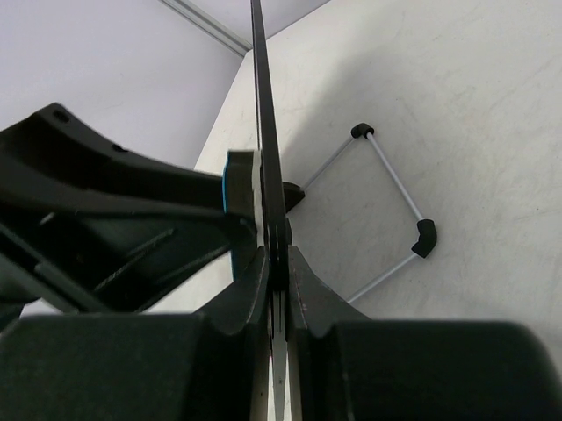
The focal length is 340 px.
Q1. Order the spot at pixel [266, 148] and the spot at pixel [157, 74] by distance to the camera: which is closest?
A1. The spot at pixel [266, 148] is the nearer one.

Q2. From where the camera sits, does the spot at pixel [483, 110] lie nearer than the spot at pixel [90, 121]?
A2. Yes.

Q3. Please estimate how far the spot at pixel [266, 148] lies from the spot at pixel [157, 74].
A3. Best guess: 74.5 cm.

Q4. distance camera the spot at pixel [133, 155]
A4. Close to 19.0 cm.

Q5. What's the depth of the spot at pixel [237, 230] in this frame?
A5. Around 16.8 cm.

